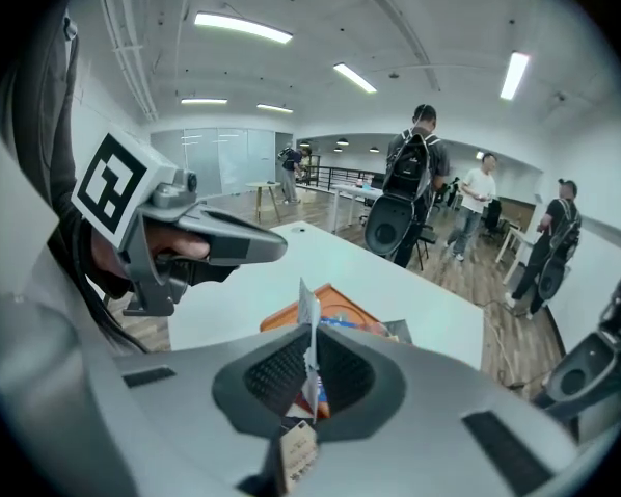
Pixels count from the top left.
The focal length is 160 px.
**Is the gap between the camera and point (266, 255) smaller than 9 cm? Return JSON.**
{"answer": false}

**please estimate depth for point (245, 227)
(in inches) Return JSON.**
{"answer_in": 5.8}

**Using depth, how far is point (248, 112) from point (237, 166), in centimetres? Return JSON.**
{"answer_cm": 193.3}

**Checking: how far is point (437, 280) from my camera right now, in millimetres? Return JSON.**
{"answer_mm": 1552}

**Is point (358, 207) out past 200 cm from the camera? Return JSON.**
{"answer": true}

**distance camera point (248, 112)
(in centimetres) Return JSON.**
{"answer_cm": 413.2}

